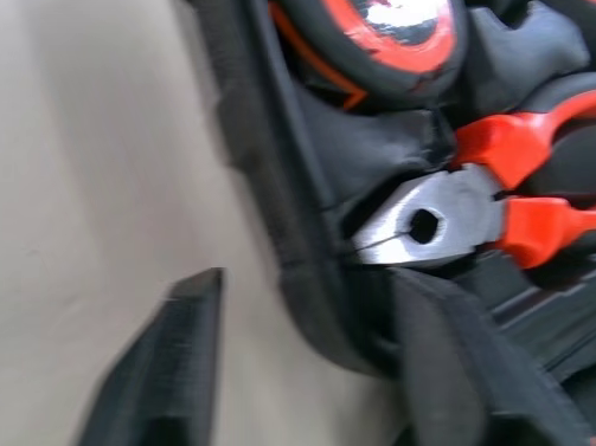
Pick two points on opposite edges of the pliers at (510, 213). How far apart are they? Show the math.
Physical span ≈ 4.1 cm
Opposite edges: (485, 117), (525, 267)
Apparent span = √((525 - 485)² + (267 - 117)²) = 155 px
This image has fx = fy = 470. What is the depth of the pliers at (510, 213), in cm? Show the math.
Depth = focal length × physical span / apparent span = 470 × 4.1 / 155 = 12.4 cm
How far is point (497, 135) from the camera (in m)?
0.121
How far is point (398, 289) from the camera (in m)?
0.101
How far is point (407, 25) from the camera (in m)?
0.111
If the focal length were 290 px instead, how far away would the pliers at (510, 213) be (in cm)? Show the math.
Depth = focal length × physical span / apparent span = 290 × 4.1 / 155 = 7.7 cm
